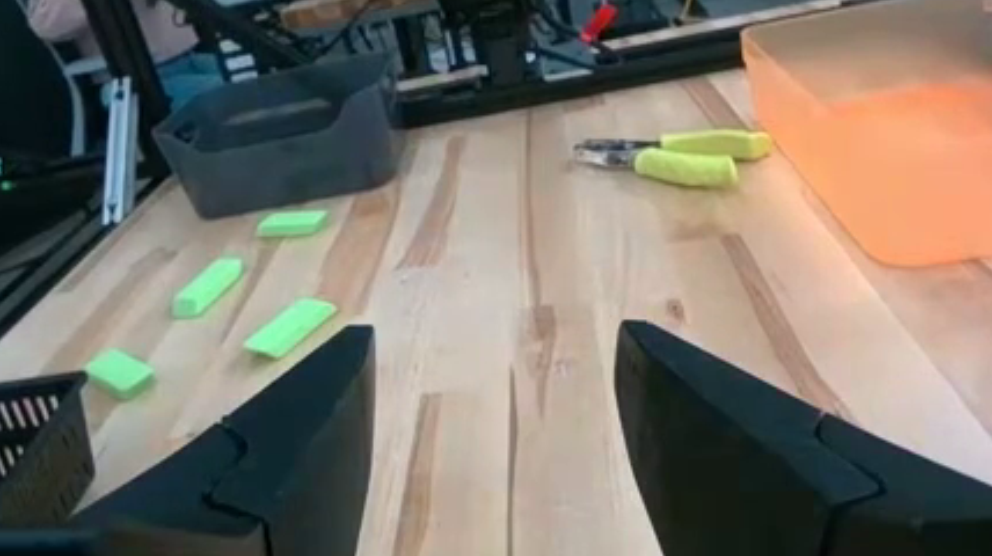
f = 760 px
The remaining forward travel before the fingers are even with the small green block @ (114,369) is 283 mm.
Compared with the fingertips, the small green block @ (114,369) sits off to the side by 198 mm to the left.
